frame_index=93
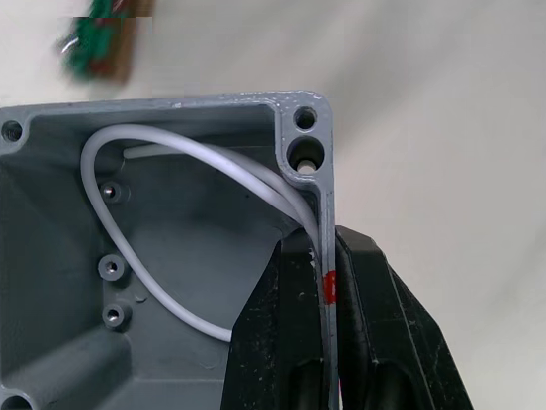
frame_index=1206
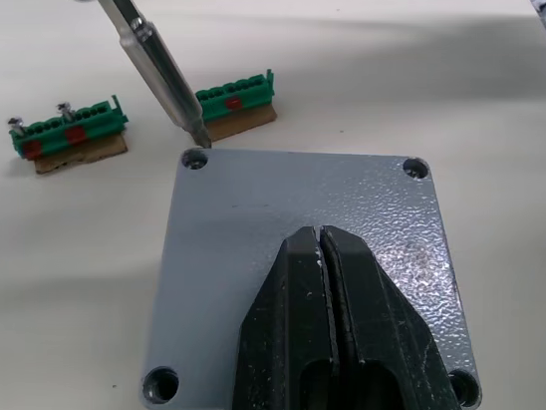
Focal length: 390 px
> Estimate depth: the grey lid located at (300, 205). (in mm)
Roughly 105 mm.
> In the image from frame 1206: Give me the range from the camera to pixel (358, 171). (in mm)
Roughly 112 mm from the viewpoint.
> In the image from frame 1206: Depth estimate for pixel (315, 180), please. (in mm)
The depth is 110 mm.
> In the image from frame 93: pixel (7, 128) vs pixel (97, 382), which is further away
The farther one is pixel (97, 382).
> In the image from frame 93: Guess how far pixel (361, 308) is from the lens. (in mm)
Depth: 65 mm.
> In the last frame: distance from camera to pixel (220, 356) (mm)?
Around 81 mm.
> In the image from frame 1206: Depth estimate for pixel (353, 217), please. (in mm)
That's 103 mm.
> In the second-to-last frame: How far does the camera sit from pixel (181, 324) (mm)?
It's 119 mm away.
